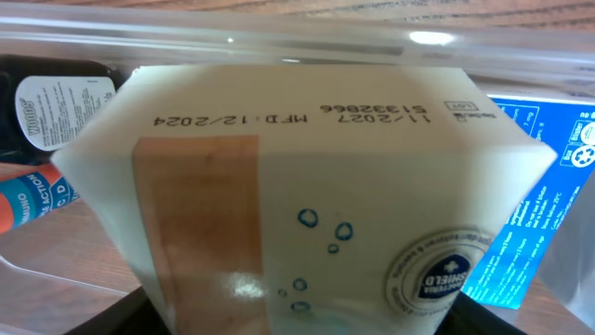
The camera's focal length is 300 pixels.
Question: Can you work out the 3D position of the dark bottle relative to the camera? Please use x forward, y right, z down and give the numbers in centimeters.
Answer: (15.3, -12.3, -3.9)

